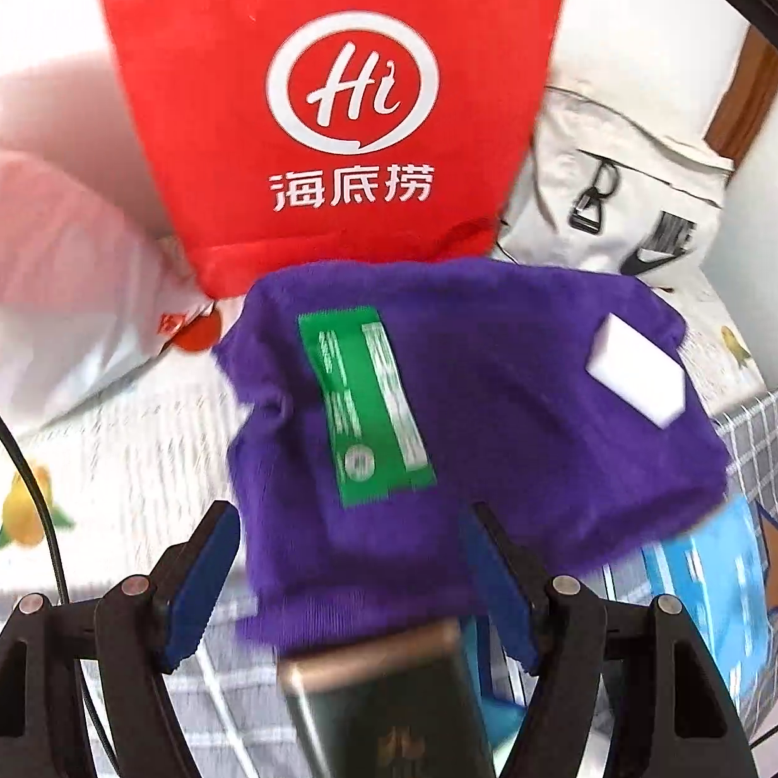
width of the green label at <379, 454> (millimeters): 50
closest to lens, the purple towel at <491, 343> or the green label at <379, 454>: green label
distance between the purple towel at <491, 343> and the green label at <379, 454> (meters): 0.117
